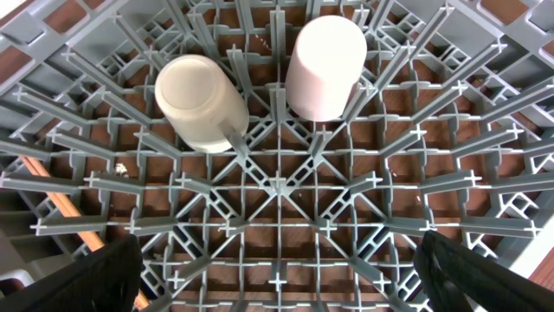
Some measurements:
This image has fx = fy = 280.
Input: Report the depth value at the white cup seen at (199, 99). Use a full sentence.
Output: The estimated depth of the white cup seen at (199, 99) from the camera is 22 cm.
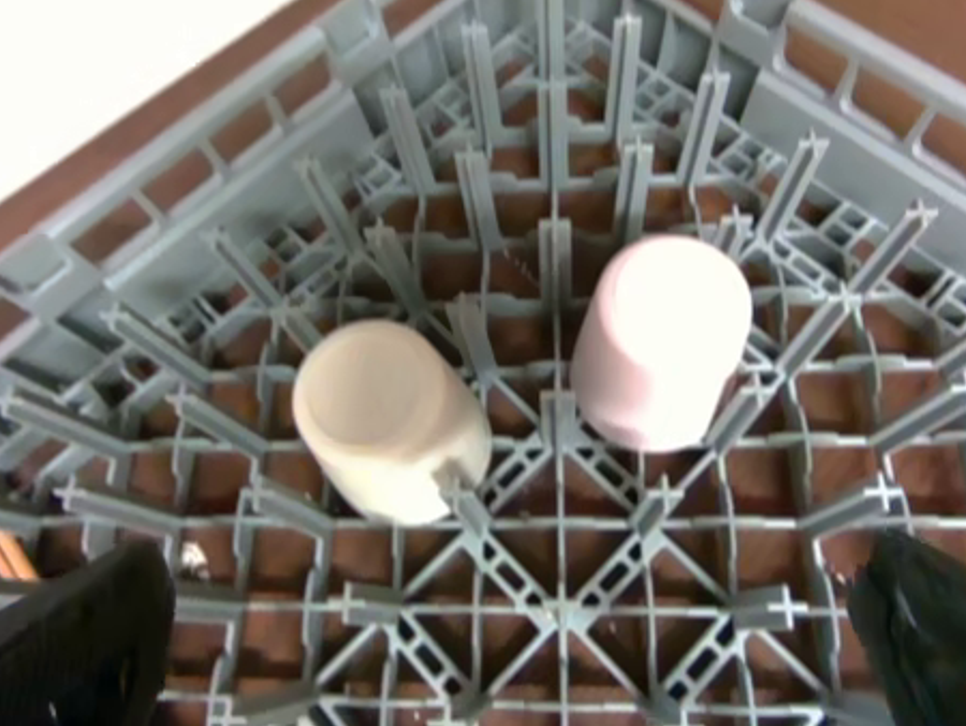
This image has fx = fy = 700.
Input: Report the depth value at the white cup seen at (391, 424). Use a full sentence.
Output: The estimated depth of the white cup seen at (391, 424) from the camera is 25 cm.
